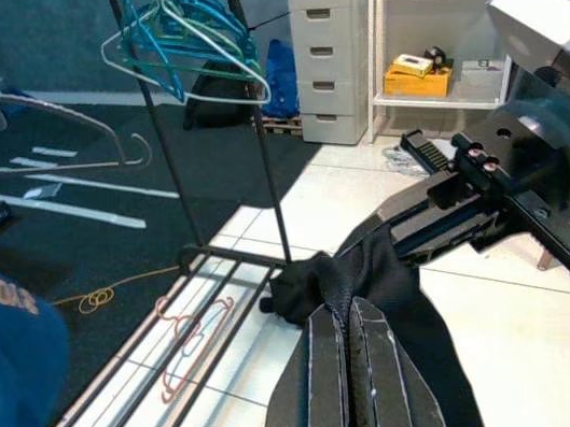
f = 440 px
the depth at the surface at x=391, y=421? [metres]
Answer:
Approx. 0.067 m.
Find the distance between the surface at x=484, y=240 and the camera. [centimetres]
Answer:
Approx. 18.6 cm.
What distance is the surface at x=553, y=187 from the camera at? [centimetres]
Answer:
Approx. 17.4 cm.
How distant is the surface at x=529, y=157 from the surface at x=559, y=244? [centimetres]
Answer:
Approx. 4.0 cm.
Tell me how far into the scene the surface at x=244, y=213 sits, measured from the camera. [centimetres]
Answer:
Approx. 172.6 cm.
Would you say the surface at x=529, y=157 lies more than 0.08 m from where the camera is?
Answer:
Yes.
